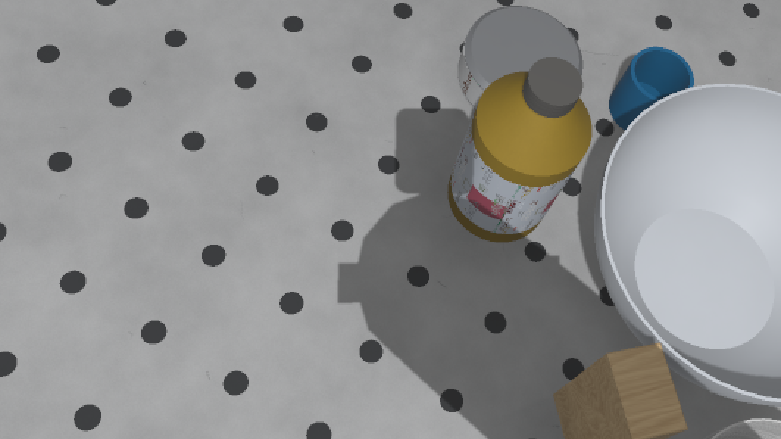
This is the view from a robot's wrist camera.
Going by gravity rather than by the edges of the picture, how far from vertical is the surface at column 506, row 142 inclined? Roughly 36 deg.
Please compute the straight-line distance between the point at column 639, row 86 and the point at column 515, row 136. Roughly 0.152 metres.
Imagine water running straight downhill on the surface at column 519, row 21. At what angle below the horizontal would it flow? Roughly 0 deg.
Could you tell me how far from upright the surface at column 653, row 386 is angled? Roughly 90 deg.
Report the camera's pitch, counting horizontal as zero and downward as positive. Roughly 67 deg.
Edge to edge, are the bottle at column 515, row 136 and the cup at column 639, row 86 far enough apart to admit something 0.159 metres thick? Nope.
